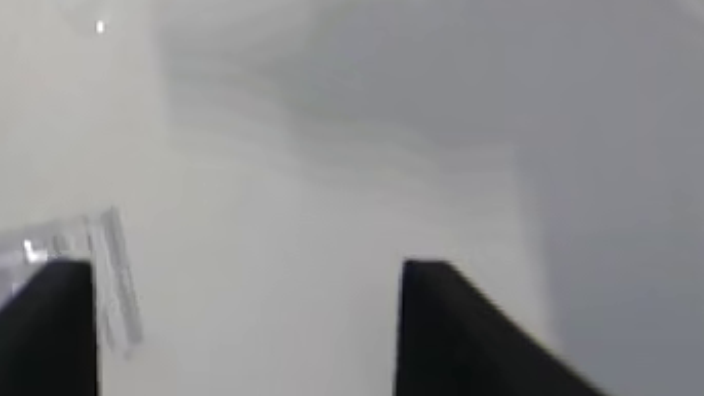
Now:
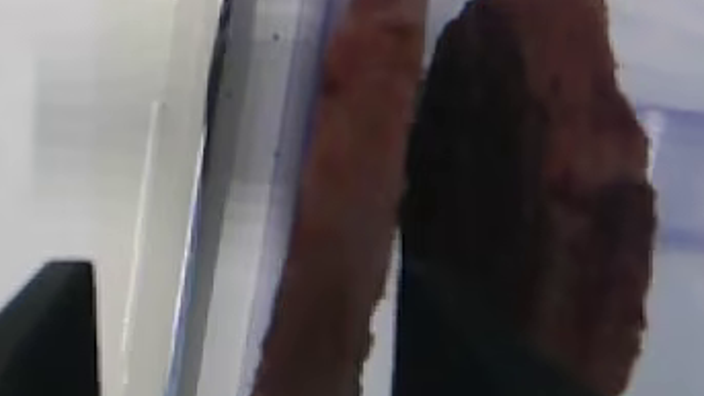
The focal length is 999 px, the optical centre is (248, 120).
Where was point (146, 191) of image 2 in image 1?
out of view
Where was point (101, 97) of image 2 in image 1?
out of view
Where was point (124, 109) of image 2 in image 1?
out of view
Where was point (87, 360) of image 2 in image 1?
on the gripper
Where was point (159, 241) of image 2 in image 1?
out of view
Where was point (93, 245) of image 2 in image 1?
out of view
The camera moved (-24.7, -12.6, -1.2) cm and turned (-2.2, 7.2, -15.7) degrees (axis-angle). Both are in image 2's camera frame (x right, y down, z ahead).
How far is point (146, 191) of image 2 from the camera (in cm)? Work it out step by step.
Same point in image 1: out of view, so can't triangulate
Depth by eye ≈ 23.3 cm
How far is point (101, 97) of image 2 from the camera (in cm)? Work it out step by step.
Same point in image 1: out of view, so can't triangulate
Depth by eye ≈ 22.7 cm
